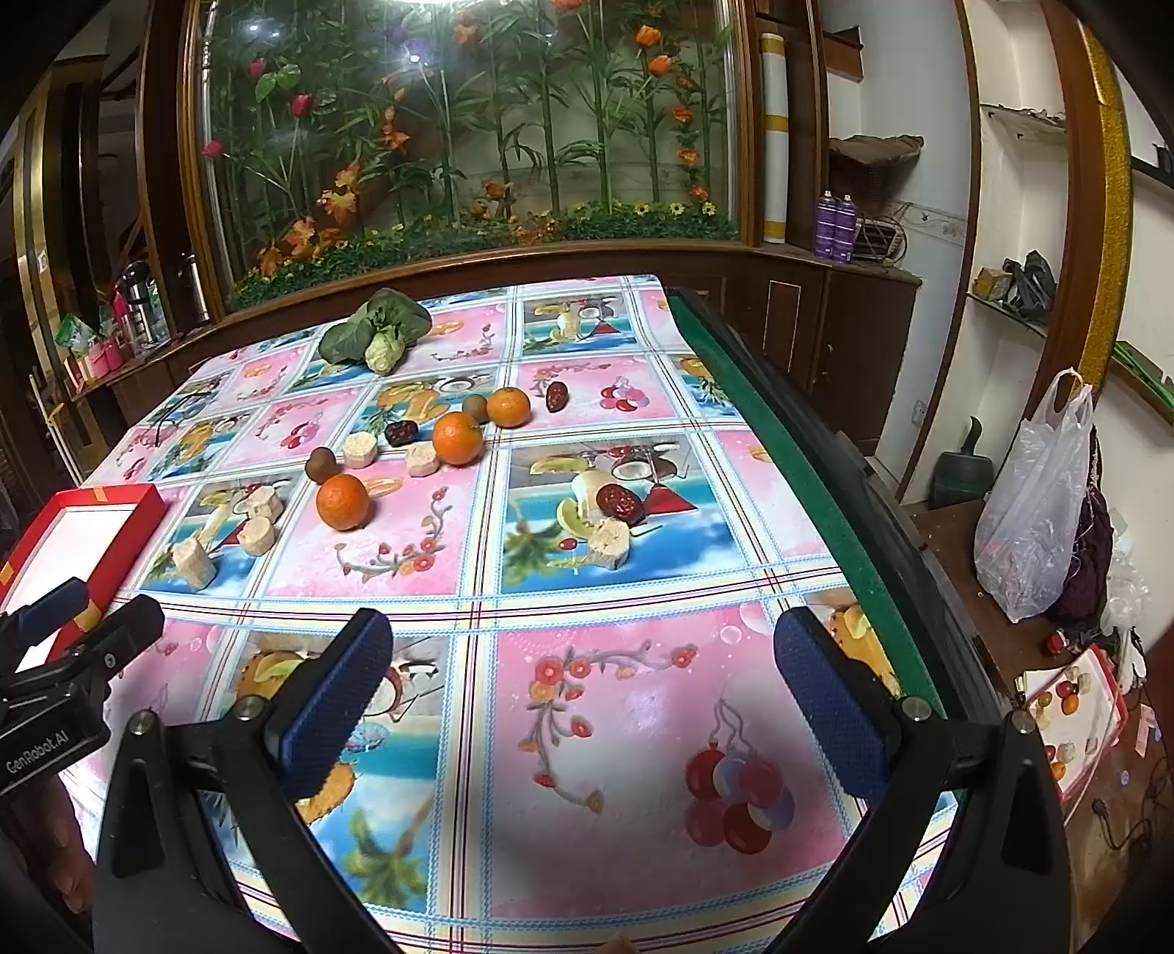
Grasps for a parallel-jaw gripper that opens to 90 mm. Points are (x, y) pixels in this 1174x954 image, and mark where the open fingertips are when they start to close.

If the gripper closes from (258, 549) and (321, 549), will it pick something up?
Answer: No

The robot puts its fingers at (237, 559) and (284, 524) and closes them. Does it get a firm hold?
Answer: Yes

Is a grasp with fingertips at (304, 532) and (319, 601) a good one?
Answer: No

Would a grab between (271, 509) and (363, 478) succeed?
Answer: No

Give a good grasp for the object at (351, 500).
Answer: [[299, 536], [398, 492]]

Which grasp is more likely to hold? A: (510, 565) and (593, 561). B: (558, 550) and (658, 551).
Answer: B

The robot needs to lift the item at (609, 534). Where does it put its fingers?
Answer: [[566, 552], [649, 550]]

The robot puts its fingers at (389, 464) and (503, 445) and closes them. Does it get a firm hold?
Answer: Yes

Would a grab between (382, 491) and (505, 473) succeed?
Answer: No

